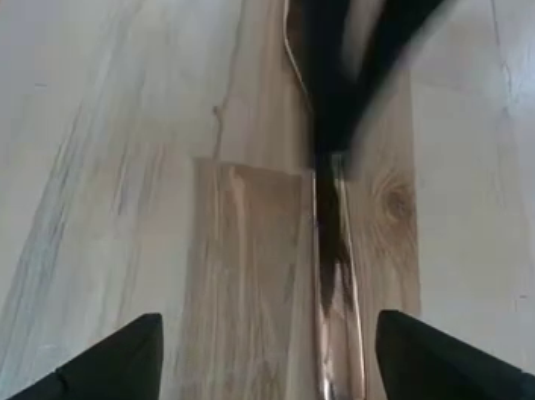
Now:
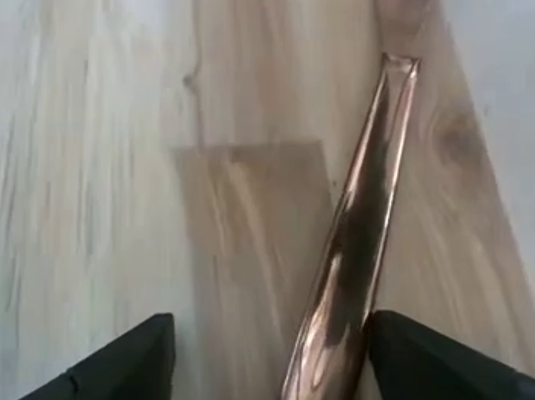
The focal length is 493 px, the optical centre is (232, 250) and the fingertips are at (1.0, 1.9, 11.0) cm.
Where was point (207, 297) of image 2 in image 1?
[198, 267]
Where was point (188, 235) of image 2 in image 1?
[194, 223]
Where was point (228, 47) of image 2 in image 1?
[250, 93]
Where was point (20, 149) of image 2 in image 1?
[81, 130]
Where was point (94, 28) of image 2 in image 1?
[155, 54]
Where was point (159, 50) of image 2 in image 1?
[200, 83]
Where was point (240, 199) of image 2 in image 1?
[236, 204]
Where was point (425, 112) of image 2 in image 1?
[380, 175]
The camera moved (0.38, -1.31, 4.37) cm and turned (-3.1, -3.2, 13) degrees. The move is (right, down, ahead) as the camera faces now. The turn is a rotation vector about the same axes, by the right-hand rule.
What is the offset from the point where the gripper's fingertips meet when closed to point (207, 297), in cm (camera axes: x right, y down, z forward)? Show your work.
Match in image 1: (198, 267)
Lens distortion: small
Corrected for the turn = (198, 267) rotated by (3.1, 3.2, -13) degrees = (227, 245)
Disparity in y = 245 − 297 = -52 px
Pixels from centre = 245 − 250 = -5 px
Depth = (focal length × move down − pixels from centre × move ahead) / disparity = (493 × (-1.31) − (-5) × 4.37) / (-52) = (-645.83 − (-21.85)) / (-52) = -623.98 / (-52) = 12.0 cm
Right of the camera = (x − centre x) × depth / focal length = (207 − 232) × 12.0 / 493 = -0.6 cm
Down from the camera = (y − centre y) × depth / focal length = (297 − 250) × 12.0 / 493 = 1.1 cm
From the fingertips = (right, down, depth) − fingertips = (-0.6, 1.1, 12.0) − (1.0, 1.9, 11.0) = (-1.6, -0.8, 1.0) cm
Between the fingers? maybe
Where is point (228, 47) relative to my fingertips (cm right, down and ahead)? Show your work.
Match in image 1: (250, 93)
Lens distortion: small
Corrected for the turn = (250, 93) rotated by (3.1, 3.2, -13) degrees = (238, 60)
Disparity in y = 60 − 47 = 13 px
Pixels from centre = 60 − 250 = -190 px
Depth = (focal length × move down − pixels from centre × move ahead) / disparity = (493 × (-1.31) − (-190) × 4.37) / 13 = (-645.83 − (-830.3)) / 13 = 184.47 / 13 = 14.2 cm
Right of the camera = (x − centre x) × depth / focal length = (228 − 232) × 14.2 / 493 = -0.1 cm
Down from the camera = (y − centre y) × depth / focal length = (47 − 250) × 14.2 / 493 = -5.8 cm
From the fingertips = (right, down, depth) − fingertips = (-0.1, -5.8, 14.2) − (1.0, 1.9, 11.0) = (-1.1, -7.7, 3.2) cm
Between the fingers? no
